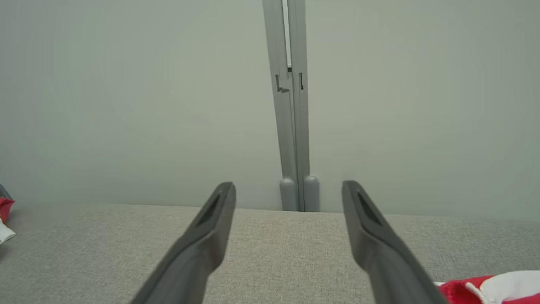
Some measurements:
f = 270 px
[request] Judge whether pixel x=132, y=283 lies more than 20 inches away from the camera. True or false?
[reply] False
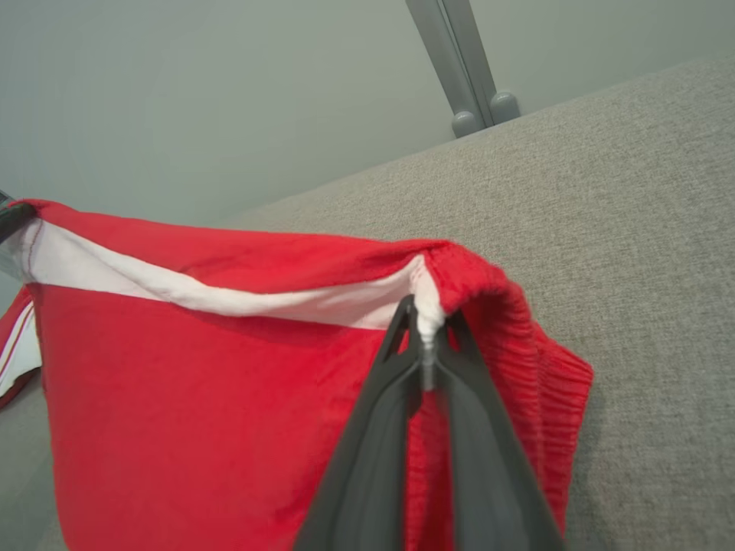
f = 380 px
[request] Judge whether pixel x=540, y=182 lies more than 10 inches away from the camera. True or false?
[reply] False
